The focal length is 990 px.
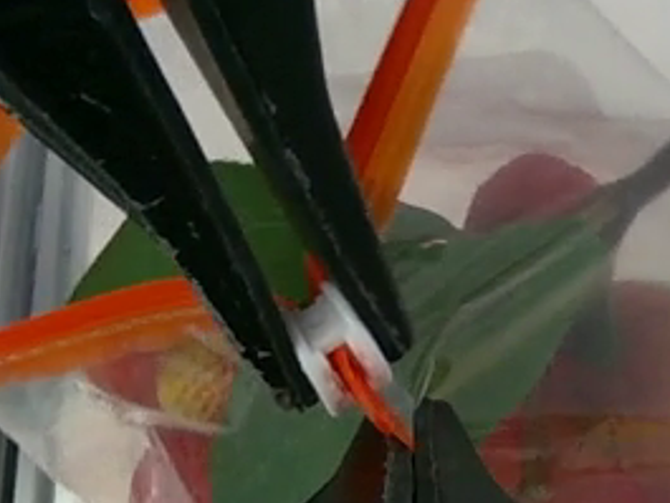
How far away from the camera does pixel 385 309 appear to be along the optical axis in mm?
129

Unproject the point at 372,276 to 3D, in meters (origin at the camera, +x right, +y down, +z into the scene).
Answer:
(0.005, 0.003, 0.126)

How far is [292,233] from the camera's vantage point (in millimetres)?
124

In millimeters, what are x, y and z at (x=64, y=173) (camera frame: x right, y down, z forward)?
(-131, -38, 498)

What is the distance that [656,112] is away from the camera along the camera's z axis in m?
0.442

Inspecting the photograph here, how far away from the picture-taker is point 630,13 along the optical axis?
0.480 m

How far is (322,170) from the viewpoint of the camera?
115 mm

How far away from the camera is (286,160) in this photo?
0.112 meters

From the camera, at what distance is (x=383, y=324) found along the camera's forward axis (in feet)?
0.425

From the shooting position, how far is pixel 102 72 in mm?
98

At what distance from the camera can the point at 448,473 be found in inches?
4.24

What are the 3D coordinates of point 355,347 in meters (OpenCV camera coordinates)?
(0.003, 0.012, 0.126)
